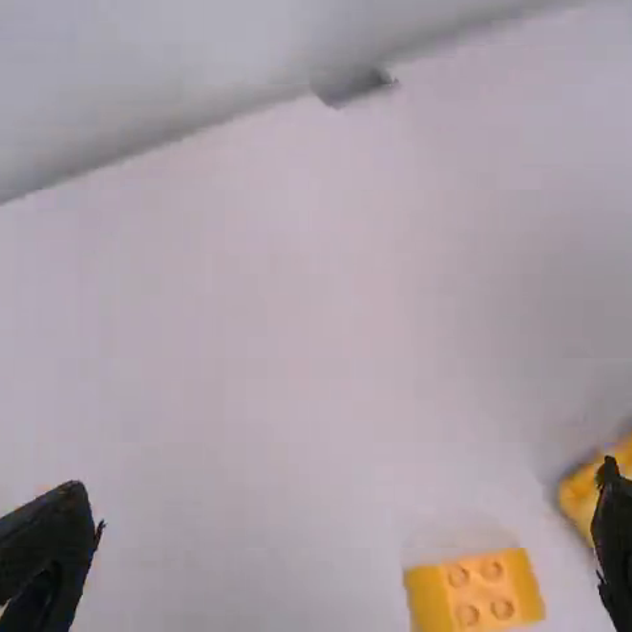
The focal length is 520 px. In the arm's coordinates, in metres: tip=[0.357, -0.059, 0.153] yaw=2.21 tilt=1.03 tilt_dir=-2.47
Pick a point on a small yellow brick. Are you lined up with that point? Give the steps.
Small yellow brick: pixel (474, 593)
Where the gripper would land, going straight down: (367, 596)
Gap right in the image ~ 0.050 m
Gap up in the image ~ -0.001 m
Image right, in the arm's axes = (cos(yaw), sin(yaw)) = (cos(2.21), sin(2.21)) = (-0.597, 0.803)
Image up, in the arm's axes = (-sin(yaw), cos(yaw)) = (-0.803, -0.597)
Move = gap right * image right + gap up * image up = 0.050 * (-0.597, 0.803) + (-0.001) * (-0.803, -0.597) = (-0.029, 0.041) m
Goal = tip + move = (0.357, -0.059) + (-0.029, 0.041) = (0.328, -0.018) m
Length of the move = sqrt((-0.029)**2 + 0.041**2) = 0.050 m
Lined up (within 0.02 m)? 0.050 >= 0.02, so no
